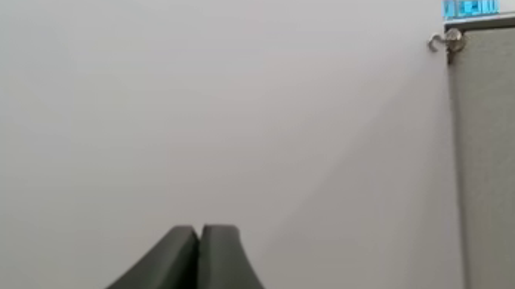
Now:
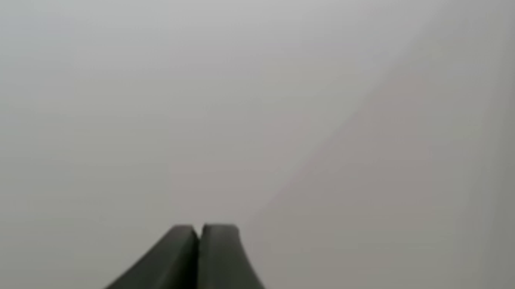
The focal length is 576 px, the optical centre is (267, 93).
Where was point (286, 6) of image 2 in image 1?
[180, 147]
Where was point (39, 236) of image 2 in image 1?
out of view
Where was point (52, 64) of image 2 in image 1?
out of view
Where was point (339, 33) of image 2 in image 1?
[243, 176]
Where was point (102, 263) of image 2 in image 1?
out of view
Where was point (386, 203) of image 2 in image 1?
out of view
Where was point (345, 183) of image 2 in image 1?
out of view
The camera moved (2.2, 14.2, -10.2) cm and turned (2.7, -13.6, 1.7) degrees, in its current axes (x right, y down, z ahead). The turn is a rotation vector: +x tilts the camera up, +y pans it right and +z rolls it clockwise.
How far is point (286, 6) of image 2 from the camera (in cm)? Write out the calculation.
Match in image 1: (180, 147)
Lens distortion: small
Without the rotation = (180, 147) rotated by (-2.7, 13.6, -1.7) degrees = (319, 175)
Shift in y = 175 - 6 = 169 px
Pixels from centre = 175 - 93 = 82 px
Depth = (focal length * move down - pixels from centre * move ahead) / shift = (576 * 14.2 - 82 * (-10.2)) / 169 = (8179.2 - (-836.4)) / 169 = 9015.6 / 169 = 53.3 cm
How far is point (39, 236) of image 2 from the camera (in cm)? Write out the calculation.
Match in image 1: out of view, so can't triangulate
Estimated depth ≈ 48.9 cm
